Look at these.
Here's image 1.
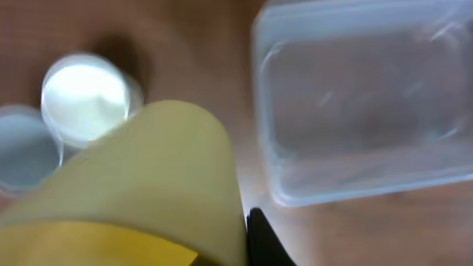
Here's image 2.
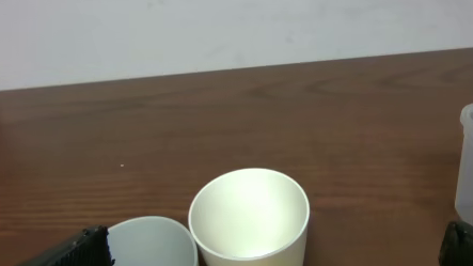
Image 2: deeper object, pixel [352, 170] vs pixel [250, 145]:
Pixel [250, 145]
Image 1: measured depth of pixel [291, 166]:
33.5 centimetres
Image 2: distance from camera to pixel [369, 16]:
53.5 centimetres
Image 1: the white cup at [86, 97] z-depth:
24.6 centimetres
